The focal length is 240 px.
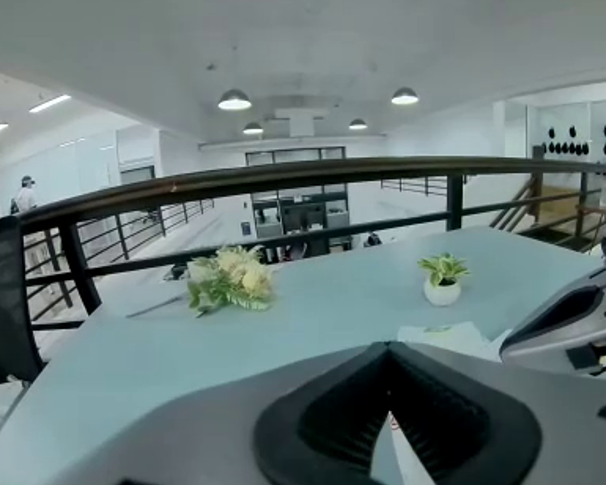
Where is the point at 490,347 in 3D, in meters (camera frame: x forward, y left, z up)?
(0.201, -0.199, -0.127)

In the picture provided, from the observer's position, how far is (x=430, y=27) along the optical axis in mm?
2618

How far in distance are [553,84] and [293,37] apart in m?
4.28

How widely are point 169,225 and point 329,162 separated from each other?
497.3 centimetres

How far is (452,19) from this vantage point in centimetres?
229.5

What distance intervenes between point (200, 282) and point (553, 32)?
450.6cm

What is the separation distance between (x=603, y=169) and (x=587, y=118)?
3.34m

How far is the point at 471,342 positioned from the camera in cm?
21.4

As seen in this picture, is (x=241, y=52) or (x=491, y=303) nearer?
(x=491, y=303)

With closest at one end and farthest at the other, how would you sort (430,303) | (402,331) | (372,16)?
(402,331) < (430,303) < (372,16)

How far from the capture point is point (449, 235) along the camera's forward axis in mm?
671

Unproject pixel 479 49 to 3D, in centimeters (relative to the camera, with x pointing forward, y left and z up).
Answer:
(249.3, -271.9, 333.4)

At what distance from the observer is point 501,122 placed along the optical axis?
2929 millimetres

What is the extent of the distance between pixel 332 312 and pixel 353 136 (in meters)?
6.76

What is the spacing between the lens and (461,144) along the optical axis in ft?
12.70

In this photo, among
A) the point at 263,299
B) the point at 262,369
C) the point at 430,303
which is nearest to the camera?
the point at 262,369

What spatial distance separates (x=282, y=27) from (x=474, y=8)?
3.01 meters

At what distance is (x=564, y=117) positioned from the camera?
91.05 inches

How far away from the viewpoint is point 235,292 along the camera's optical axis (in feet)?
1.49

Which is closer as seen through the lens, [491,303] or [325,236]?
[491,303]

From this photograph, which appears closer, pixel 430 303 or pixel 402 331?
pixel 402 331

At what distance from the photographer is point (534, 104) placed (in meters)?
2.71

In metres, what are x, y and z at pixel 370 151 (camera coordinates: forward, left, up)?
(6.207, -1.806, 2.568)
